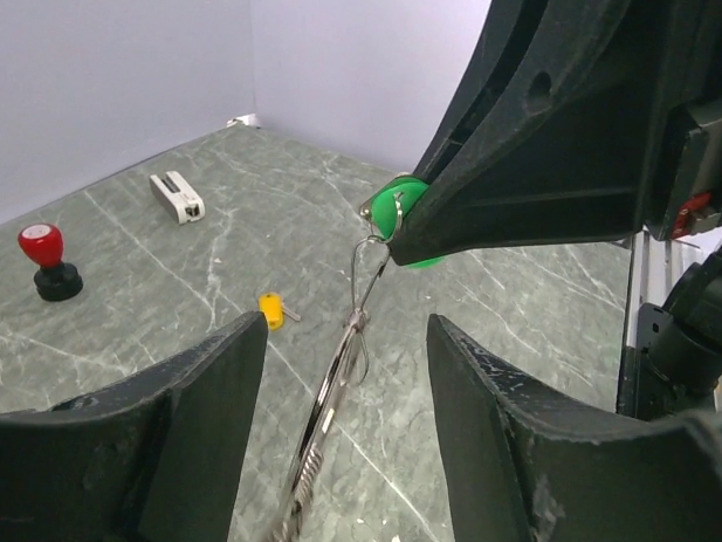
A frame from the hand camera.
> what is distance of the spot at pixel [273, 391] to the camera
0.410 meters
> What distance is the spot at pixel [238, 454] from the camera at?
0.118 meters
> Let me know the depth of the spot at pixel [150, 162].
0.711 meters
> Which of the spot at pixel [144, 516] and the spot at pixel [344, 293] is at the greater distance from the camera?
The spot at pixel [344, 293]
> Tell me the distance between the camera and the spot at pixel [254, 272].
0.534 meters
